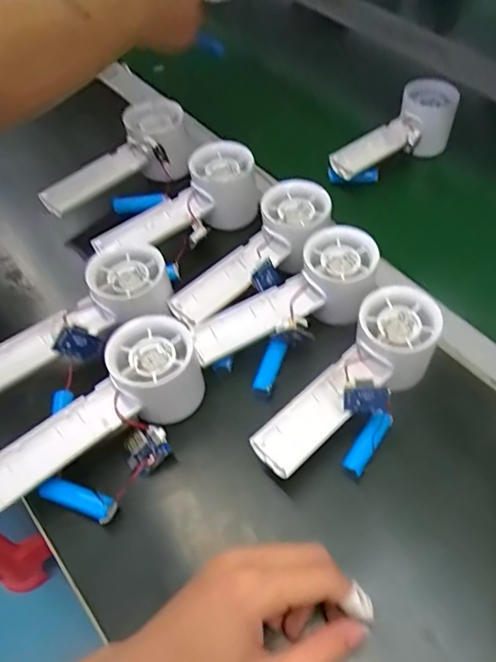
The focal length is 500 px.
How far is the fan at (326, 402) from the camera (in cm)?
34.7
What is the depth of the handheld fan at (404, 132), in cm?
52.2
